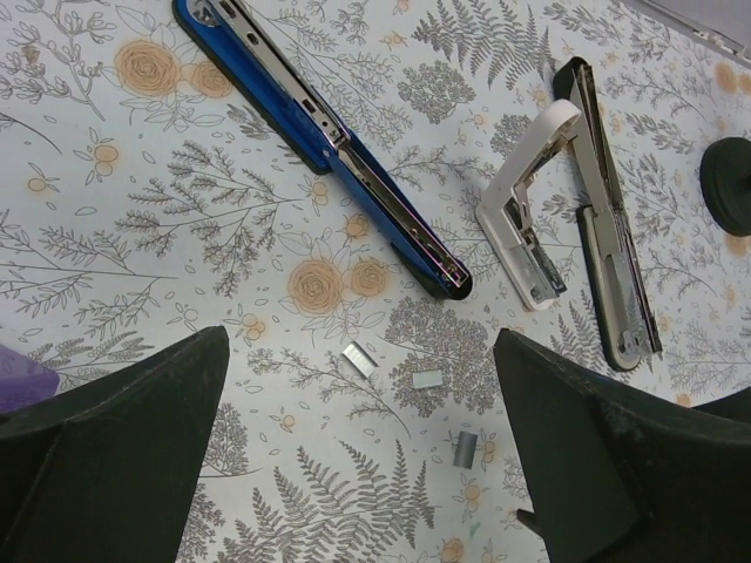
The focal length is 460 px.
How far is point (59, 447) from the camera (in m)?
0.07
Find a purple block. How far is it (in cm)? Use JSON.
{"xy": [27, 381], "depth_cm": 22.9}
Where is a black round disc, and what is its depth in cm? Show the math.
Pixel: (725, 163)
Opposite edges: (725, 138), (725, 230)
Size in the image = 230 - 138 = 92 px
Actual size ≈ 10.3 cm
Distance from the camera = focal length * actual size / size in the image = 460 * 10.3 / 92 = 51.5 cm
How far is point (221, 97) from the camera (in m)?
0.32
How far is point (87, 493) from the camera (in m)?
0.08
